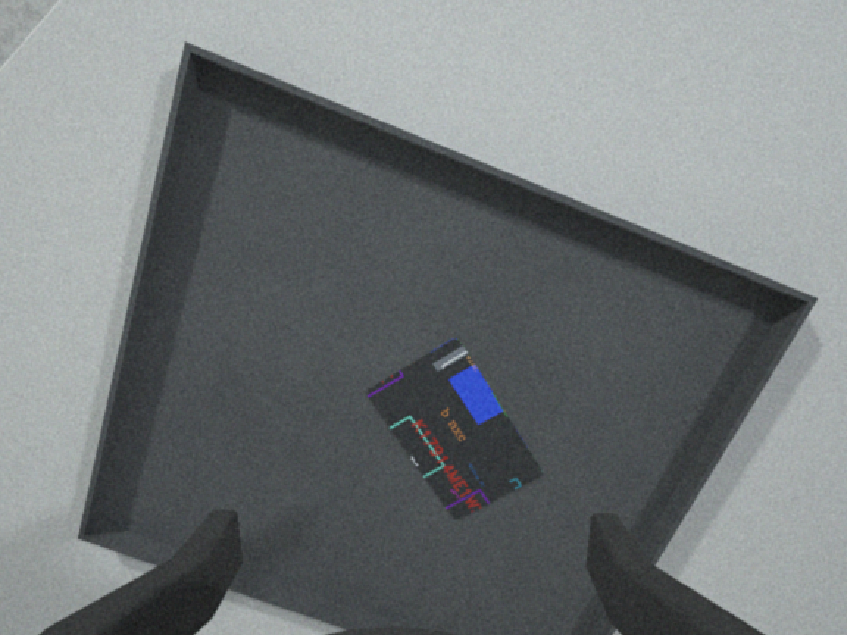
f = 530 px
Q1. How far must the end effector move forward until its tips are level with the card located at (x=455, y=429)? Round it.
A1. around 11 centimeters

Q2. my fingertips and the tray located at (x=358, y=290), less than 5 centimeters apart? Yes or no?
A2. no

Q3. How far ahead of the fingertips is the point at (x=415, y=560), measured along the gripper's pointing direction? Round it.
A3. around 11 centimeters

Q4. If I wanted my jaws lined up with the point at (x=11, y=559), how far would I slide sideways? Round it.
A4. left by 24 centimeters

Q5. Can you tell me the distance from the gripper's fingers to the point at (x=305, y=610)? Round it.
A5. around 16 centimeters

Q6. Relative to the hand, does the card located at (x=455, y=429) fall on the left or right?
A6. right

